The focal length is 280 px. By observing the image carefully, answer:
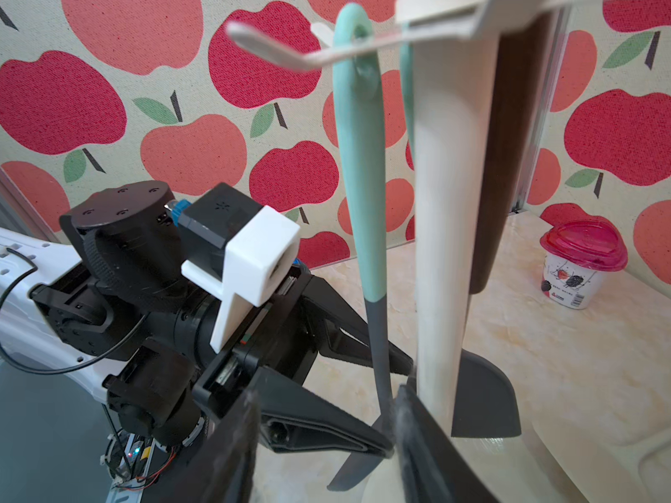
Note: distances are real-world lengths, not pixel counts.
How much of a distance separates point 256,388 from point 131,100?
0.519 m

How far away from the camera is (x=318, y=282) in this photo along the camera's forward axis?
0.197m

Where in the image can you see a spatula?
[358,174]

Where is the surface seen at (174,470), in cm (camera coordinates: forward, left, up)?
(36.9, 21.2, -26.6)

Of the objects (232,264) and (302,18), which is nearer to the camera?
(232,264)

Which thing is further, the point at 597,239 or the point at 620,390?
the point at 597,239

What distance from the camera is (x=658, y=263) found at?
0.493m

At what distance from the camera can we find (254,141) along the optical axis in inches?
20.65

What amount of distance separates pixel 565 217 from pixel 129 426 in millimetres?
842

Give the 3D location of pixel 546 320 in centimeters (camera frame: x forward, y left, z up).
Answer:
(46.5, -33.2, -10.0)

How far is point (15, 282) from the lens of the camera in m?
0.211

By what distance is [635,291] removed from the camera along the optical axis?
1.576 ft

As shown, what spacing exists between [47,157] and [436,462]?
689 millimetres

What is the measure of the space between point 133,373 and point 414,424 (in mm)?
358

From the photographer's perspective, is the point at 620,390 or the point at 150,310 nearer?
the point at 150,310

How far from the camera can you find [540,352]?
42.5cm

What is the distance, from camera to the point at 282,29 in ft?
1.448

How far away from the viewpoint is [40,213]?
1.673 feet
